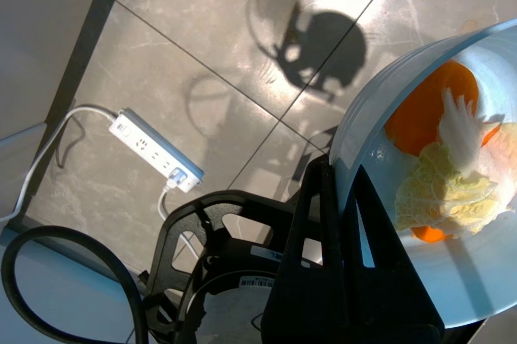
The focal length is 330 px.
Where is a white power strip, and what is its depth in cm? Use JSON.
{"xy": [130, 128], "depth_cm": 67.7}
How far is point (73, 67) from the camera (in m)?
0.651
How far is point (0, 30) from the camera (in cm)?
39.7
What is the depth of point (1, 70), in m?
0.438
